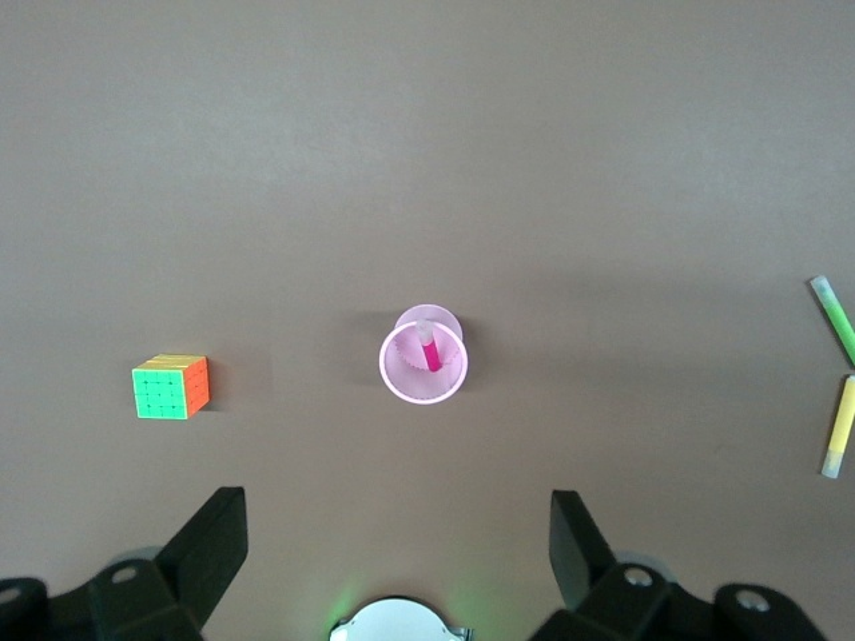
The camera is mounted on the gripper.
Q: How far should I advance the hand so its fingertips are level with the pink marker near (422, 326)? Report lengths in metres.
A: 0.354 metres
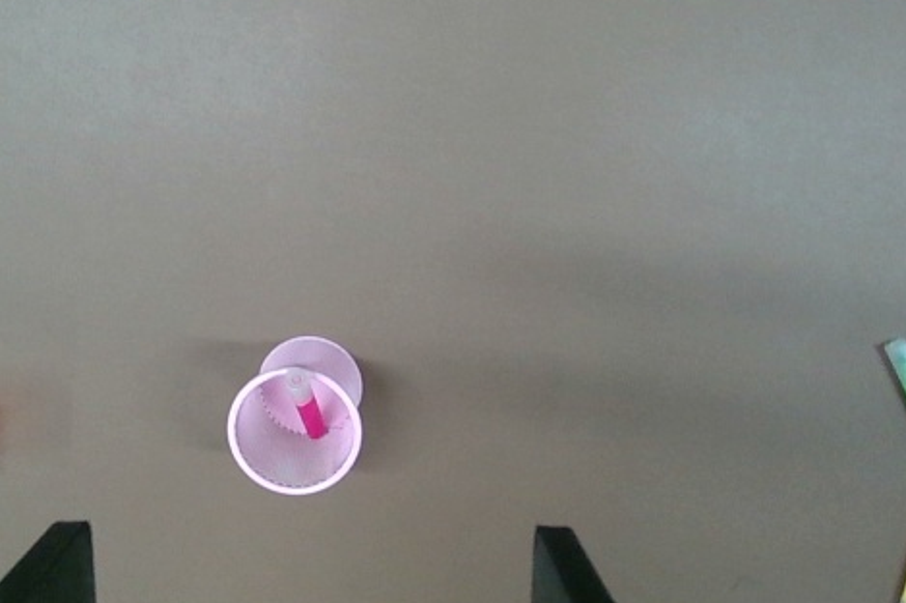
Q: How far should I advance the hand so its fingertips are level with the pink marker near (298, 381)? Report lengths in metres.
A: 0.315 metres
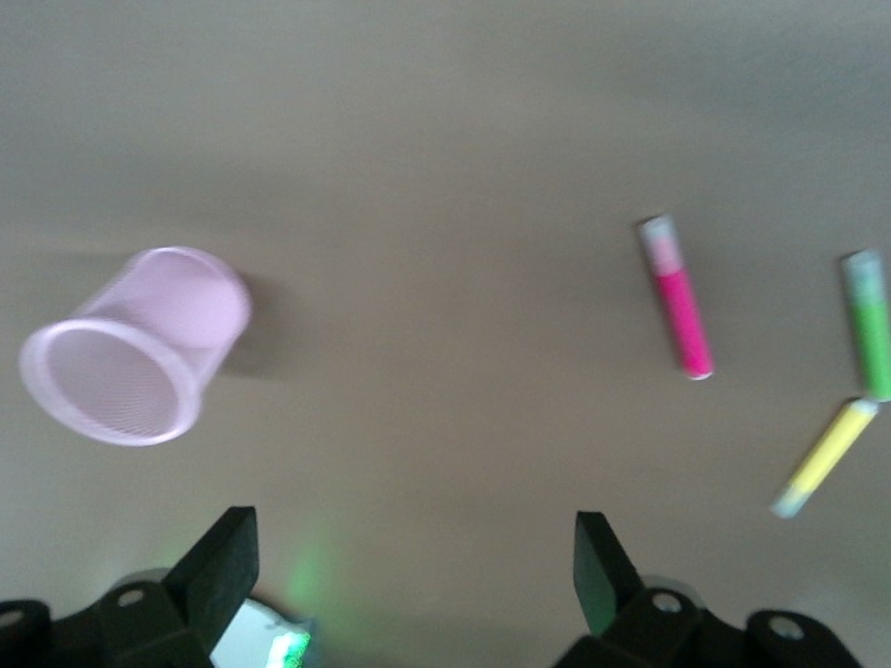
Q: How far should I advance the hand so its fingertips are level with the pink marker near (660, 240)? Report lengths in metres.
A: 0.186 metres
